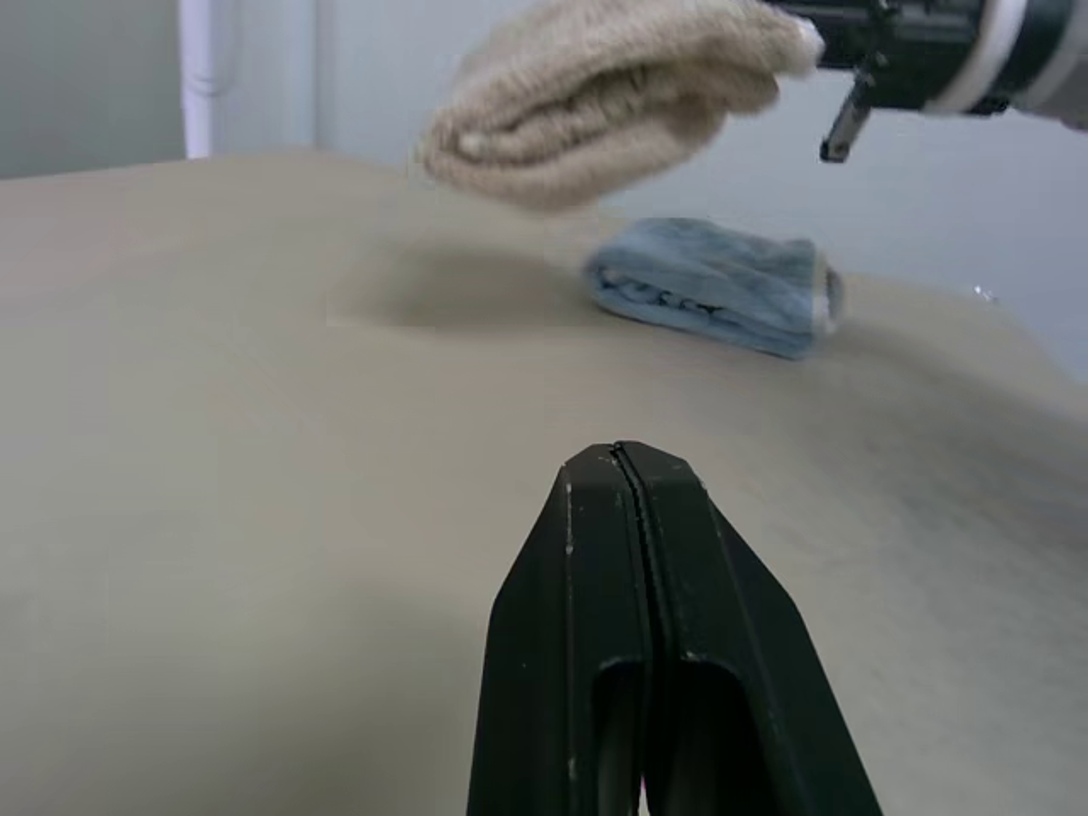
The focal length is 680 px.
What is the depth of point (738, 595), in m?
0.06
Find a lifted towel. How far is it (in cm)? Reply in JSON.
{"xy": [597, 94], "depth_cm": 25.8}
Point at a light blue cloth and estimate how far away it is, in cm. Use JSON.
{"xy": [714, 286], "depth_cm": 40.7}
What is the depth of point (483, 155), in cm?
26.8
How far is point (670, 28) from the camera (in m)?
0.24
